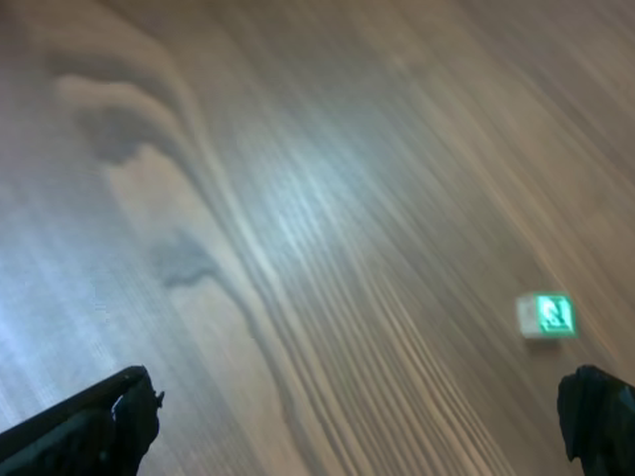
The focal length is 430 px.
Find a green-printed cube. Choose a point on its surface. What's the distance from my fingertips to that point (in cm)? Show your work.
Where the fingertips would meet: at (360, 390), depth ≈ 9.5 cm
Green-printed cube: at (544, 308), depth ≈ 33.1 cm
Ahead = object depth − fingertip depth = 33.1 − 9.5 = 23.6 cm
Right of the fingertips ≈ 14.0 cm
Down from the fingertips ≈ 2.0 cm
Total distance = √(ahead² + right² + down²) = √(23.6² + 14.0² + 2.0²) = 27.5 cm
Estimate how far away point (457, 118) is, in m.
0.41
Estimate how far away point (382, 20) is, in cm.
43.2
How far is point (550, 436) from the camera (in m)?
0.33
